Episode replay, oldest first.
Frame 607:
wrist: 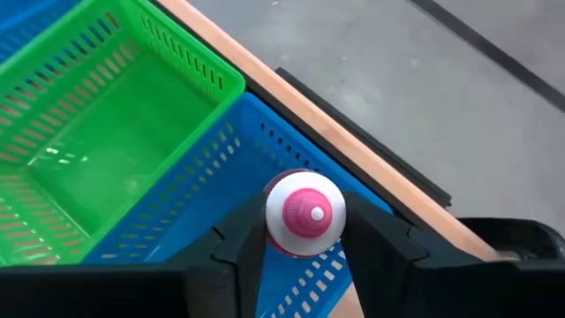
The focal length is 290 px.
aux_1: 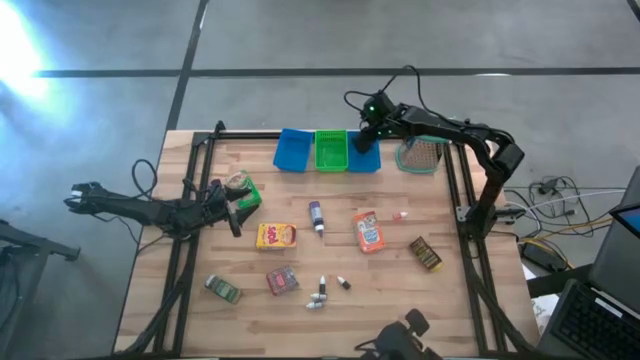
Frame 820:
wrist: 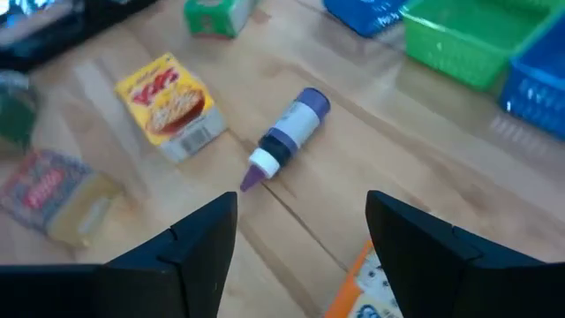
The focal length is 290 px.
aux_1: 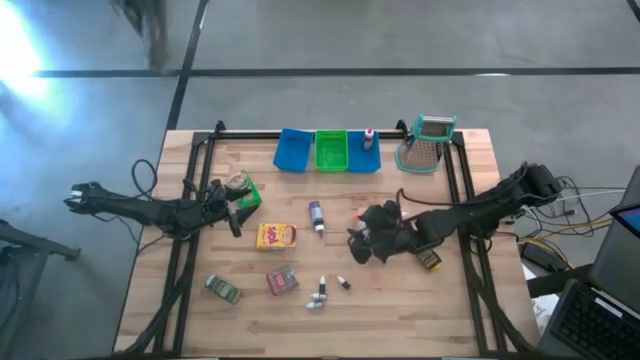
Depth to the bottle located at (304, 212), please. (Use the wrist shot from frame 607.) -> 8.9 cm.
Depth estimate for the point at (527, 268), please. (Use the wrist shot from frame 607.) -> 3.5 cm.
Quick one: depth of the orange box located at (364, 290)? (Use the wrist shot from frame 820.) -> 17.9 cm.
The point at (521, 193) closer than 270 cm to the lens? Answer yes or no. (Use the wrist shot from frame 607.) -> Yes.
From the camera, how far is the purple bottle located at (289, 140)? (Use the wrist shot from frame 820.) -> 26.0 cm.
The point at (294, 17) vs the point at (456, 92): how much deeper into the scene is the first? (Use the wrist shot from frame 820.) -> 10.7 cm.
